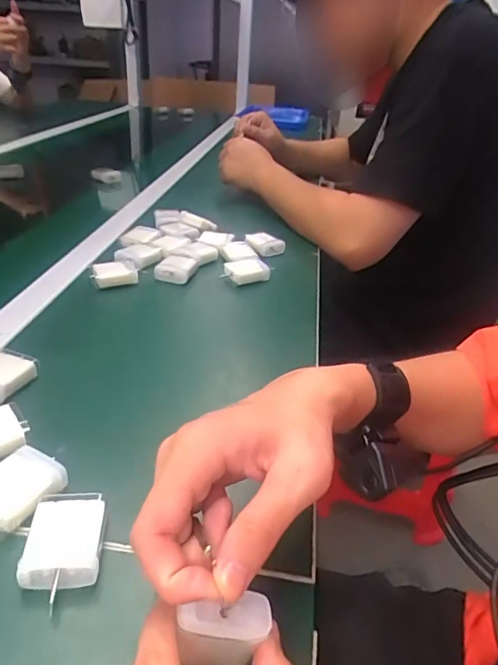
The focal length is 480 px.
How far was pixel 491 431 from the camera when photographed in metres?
0.39

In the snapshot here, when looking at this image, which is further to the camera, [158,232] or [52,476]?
[158,232]

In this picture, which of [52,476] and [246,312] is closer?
[52,476]

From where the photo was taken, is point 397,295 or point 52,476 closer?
point 52,476

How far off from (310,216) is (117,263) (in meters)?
0.34

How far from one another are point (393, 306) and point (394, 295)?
0.02 meters

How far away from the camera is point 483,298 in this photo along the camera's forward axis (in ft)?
2.81

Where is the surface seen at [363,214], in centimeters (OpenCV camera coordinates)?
(16.3, -16.8, 68.5)

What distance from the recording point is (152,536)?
0.20m

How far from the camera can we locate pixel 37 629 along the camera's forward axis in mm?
255

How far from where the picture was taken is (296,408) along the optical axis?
10.30 inches

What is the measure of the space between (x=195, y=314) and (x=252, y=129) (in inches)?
19.86

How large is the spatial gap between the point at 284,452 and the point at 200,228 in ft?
1.77

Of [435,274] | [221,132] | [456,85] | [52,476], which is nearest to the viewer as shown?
[52,476]

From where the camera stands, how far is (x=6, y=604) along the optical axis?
0.26m

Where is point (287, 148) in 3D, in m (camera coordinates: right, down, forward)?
(0.080, -0.388, 1.018)

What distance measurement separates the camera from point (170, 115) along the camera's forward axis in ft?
6.06

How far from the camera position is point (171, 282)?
1.979 ft

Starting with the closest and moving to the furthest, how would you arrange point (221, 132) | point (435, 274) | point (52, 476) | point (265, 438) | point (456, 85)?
point (265, 438), point (52, 476), point (456, 85), point (435, 274), point (221, 132)

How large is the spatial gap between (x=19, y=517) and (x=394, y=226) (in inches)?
23.17

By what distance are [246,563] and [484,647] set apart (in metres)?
0.28

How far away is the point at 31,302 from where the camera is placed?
0.55 m

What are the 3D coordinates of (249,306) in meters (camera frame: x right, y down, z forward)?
(0.000, -0.035, 0.632)
